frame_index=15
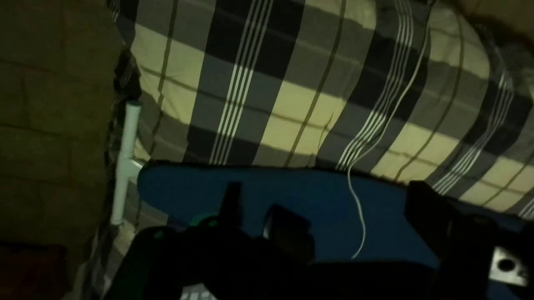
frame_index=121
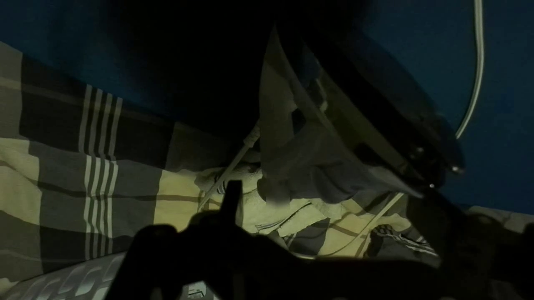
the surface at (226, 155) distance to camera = 39.9 cm.
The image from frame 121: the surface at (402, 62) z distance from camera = 35.7 cm.
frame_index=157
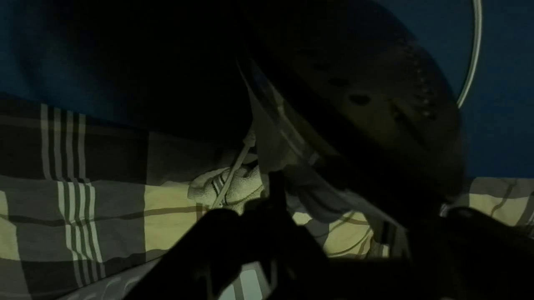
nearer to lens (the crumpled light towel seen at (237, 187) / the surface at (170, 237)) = The crumpled light towel seen at (237, 187).
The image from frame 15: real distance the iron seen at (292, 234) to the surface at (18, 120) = 136.1 cm.
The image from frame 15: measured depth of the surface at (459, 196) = 80.6 cm.
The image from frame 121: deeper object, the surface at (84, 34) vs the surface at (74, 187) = The surface at (74, 187).
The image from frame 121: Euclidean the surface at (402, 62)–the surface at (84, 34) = 34.0 cm.
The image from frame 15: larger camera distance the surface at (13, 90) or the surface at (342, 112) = The surface at (13, 90).
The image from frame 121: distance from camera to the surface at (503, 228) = 11.9 cm.
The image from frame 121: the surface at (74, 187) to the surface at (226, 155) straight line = 20.2 cm.
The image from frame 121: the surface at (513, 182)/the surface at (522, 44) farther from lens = The surface at (513, 182).
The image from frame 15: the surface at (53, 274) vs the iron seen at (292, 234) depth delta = 103.3 cm.
